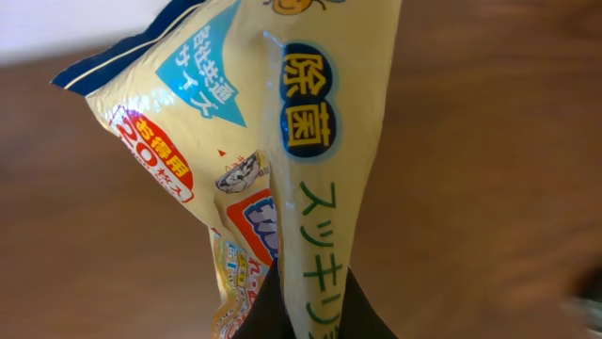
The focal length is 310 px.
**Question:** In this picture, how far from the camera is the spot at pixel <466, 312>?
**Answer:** about 278 mm

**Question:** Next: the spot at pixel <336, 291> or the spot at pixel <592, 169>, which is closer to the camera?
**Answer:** the spot at pixel <336, 291>

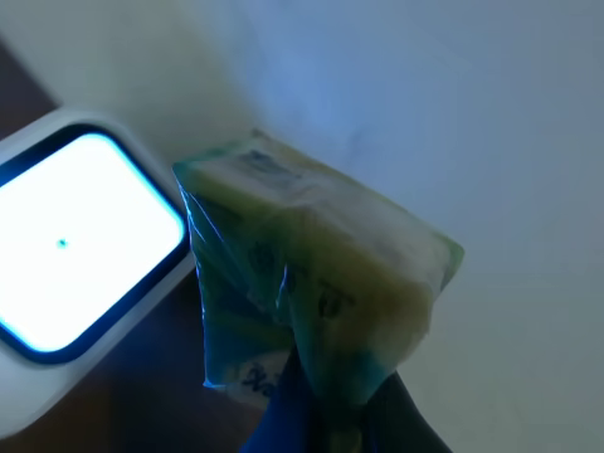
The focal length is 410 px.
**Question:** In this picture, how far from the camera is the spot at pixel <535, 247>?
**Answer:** about 187 mm

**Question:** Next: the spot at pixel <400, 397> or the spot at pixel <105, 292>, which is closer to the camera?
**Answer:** the spot at pixel <400, 397>

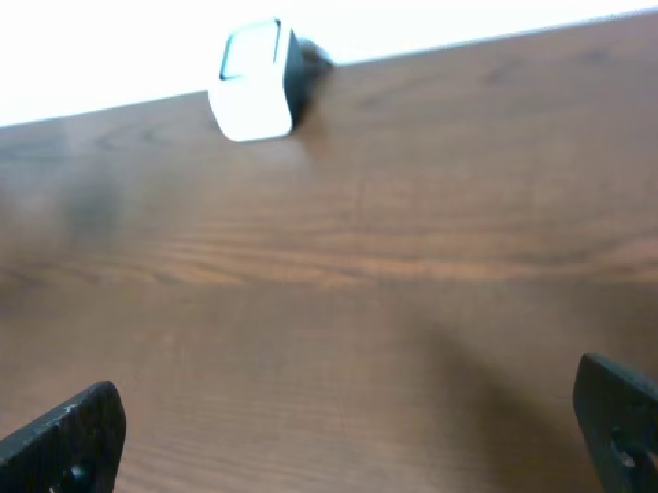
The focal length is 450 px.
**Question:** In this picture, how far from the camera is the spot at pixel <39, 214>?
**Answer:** about 544 mm

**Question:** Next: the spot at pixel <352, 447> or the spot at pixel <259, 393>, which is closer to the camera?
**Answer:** the spot at pixel <352, 447>

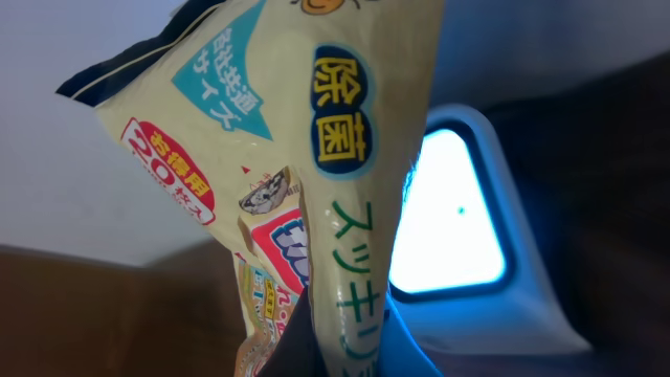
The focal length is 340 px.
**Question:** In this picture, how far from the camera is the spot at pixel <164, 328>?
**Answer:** about 547 mm

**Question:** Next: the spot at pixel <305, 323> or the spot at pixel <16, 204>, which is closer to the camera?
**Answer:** the spot at pixel <305, 323>

